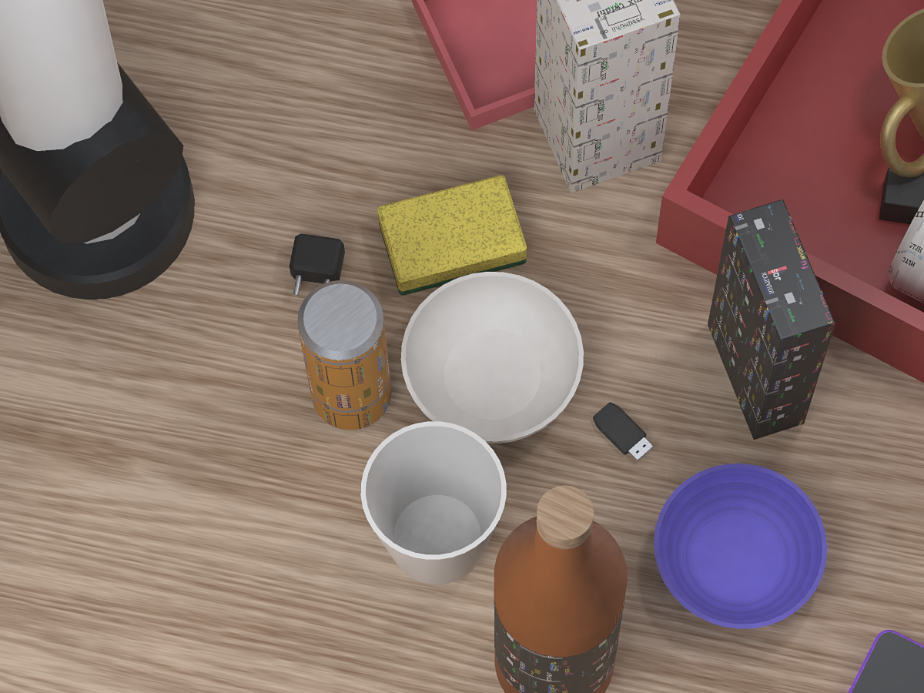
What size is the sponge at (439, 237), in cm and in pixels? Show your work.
True size ≈ 9.0 cm
Edge pixels: (387, 251), (517, 218)
Apparent size = √((517 − 387)² + (251 − 218)²) = 134 px
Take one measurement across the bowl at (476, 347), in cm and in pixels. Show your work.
True size ≈ 11.7 cm
Edge pixels: (409, 321), (576, 388)
Apparent size = √((576 − 409)² + (388 − 321)²) = 180 px
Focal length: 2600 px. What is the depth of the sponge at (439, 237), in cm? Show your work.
Distance = focal length × true size / apparent size = 2600 × 9.0 / 134 = 174.6 cm
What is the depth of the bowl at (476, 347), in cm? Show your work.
Distance = focal length × true size / apparent size = 2600 × 11.7 / 180 = 169.0 cm
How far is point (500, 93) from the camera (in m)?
1.800
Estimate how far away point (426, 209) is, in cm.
174.3
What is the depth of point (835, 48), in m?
1.809
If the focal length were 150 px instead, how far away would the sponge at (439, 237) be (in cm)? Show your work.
Distance = focal length × true size / apparent size = 150 × 9.0 / 134 = 10.1 cm
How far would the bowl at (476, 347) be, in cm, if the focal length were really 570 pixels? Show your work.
Distance = focal length × true size / apparent size = 570 × 11.7 / 180 = 37.0 cm
